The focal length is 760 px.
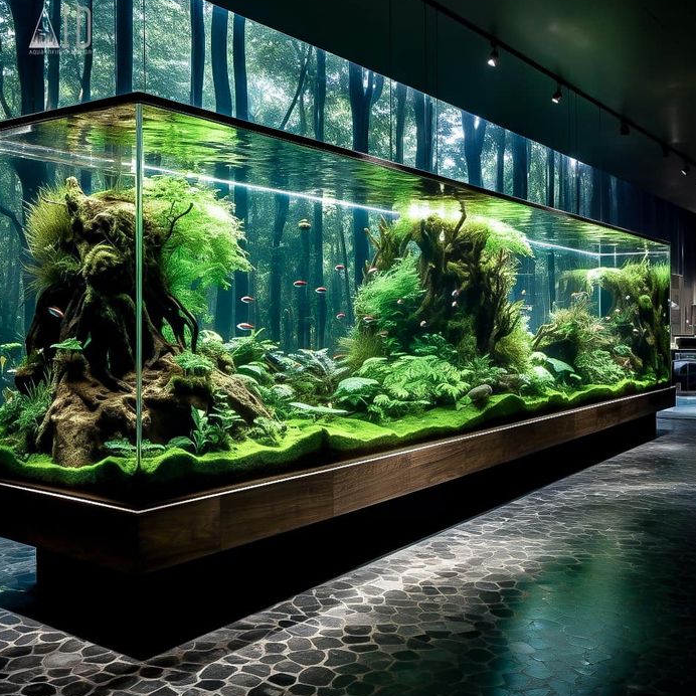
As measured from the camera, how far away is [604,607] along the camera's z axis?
139 inches

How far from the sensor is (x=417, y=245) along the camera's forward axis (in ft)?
16.6

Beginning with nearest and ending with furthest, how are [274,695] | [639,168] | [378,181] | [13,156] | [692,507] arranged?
[274,695] < [13,156] < [378,181] < [692,507] < [639,168]

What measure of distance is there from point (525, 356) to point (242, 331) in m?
3.11

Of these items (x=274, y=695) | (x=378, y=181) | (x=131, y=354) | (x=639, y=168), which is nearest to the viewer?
(x=274, y=695)

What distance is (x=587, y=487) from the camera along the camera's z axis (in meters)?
6.29

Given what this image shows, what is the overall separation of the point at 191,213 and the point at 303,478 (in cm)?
138

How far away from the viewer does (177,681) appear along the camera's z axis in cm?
282

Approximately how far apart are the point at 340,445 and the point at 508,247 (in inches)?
104

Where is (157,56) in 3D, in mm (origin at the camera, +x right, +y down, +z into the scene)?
(-1344, -2054, 5329)

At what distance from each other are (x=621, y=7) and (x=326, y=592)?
4613 millimetres

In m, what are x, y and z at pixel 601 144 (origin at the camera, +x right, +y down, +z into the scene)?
(3.39, -2.72, 10.09)

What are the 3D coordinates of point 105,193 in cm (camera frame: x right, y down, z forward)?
(-109, -69, 339)

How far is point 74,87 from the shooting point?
194 inches

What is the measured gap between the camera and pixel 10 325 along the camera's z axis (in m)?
3.69

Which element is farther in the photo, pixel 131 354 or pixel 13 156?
pixel 13 156

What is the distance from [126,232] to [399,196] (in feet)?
6.93

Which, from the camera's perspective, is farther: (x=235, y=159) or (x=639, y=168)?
(x=639, y=168)

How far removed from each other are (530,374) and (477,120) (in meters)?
4.23

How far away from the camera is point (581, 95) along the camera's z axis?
7759 millimetres

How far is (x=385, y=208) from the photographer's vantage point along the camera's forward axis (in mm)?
4802

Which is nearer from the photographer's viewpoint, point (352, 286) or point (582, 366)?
point (352, 286)

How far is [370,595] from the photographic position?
373 centimetres
